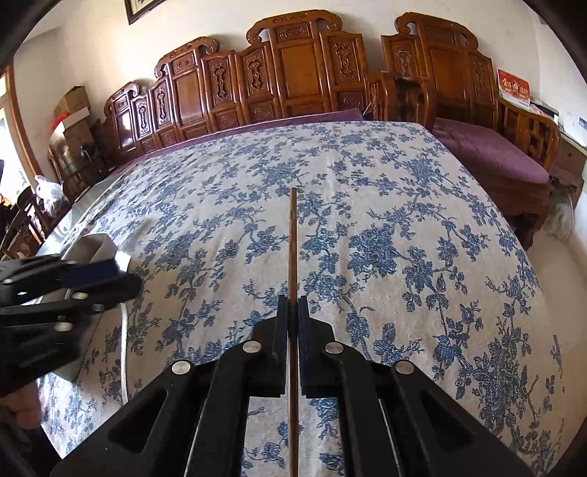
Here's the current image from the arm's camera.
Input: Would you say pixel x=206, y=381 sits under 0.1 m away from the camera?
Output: yes
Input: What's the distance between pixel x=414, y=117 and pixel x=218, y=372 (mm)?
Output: Looks like 885 mm.
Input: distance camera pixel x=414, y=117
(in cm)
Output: Looks like 62.4 cm.
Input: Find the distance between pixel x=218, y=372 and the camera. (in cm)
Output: Looks like 6.4 cm.
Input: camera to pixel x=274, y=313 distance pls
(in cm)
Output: The depth is 18.0 cm.
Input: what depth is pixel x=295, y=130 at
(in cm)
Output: Roughly 50.9 cm.
